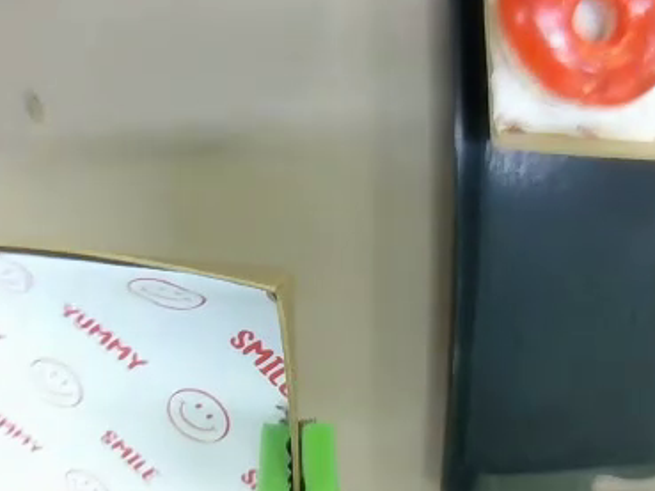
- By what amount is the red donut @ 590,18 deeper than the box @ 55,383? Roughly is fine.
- approximately 0.13m
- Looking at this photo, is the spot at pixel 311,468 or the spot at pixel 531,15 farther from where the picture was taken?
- the spot at pixel 531,15
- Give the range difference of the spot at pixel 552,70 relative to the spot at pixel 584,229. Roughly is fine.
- approximately -0.05m
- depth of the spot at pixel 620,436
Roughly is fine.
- approximately 0.37m
